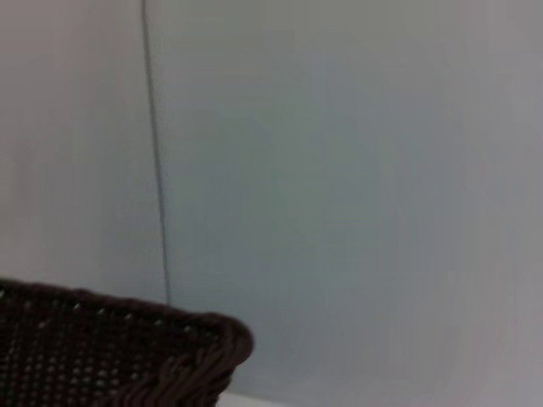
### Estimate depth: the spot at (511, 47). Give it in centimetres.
29.3 cm.

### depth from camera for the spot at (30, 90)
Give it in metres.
0.460 m.

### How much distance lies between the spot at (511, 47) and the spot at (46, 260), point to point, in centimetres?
42.0 cm.

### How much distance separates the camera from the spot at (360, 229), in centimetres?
35.1 cm.

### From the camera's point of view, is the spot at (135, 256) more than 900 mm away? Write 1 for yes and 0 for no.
0

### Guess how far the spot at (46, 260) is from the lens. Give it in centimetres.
48.3 cm.

